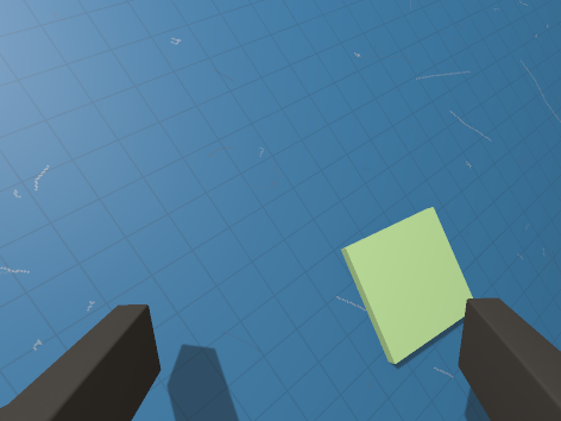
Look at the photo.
The tile near x=408, y=282 is it farther from camera than pixel x=103, y=280? Answer in JSON.
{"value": true}
Pixel x=461, y=326 is it farther from camera than pixel x=559, y=27? Answer in JSON.
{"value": false}
Pixel x=234, y=364 is it farther from camera than pixel x=402, y=176? Answer in JSON.
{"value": false}
Depth of pixel x=373, y=318 from the viewer, in m? Answer in JSON.
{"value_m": 0.141}
Determine whether pixel x=262, y=51 is located at a distance greater than 0.09 m from the camera. Answer in JSON.
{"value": true}
